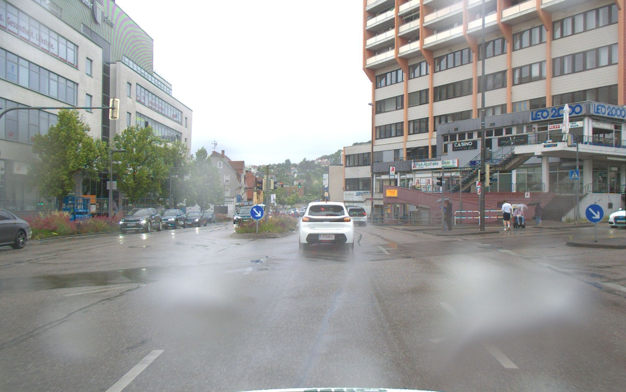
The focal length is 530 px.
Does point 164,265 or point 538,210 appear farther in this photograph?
point 538,210

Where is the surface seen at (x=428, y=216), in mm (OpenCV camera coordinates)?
(10107, 2069, 48061)

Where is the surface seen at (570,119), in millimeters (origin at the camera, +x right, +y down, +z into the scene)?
(22890, -6337, 47744)

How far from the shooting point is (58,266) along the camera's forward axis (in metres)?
12.7

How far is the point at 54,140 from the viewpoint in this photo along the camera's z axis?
42047 millimetres

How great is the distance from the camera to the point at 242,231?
22574 mm

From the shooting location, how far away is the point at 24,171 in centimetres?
4236

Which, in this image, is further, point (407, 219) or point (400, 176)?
point (400, 176)

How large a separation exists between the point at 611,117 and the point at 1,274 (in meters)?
50.3

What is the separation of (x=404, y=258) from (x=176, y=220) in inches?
1291

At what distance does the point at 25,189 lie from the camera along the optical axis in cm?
4523

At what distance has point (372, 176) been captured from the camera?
71.9 metres

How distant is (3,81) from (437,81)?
50293mm

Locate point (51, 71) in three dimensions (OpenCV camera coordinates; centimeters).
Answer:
(-2355, -1016, 4645)

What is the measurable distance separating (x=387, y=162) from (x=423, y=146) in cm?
648

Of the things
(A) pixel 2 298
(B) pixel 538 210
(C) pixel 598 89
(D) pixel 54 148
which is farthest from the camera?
(C) pixel 598 89

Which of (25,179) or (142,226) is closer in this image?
(142,226)

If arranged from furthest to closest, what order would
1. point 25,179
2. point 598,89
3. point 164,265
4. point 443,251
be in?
point 598,89 → point 25,179 → point 443,251 → point 164,265

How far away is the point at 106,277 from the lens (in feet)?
34.9

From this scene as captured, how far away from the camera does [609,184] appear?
1690 inches

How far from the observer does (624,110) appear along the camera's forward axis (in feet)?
159

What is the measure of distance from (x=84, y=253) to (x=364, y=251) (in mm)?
8598

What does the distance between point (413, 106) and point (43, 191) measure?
49.7 metres
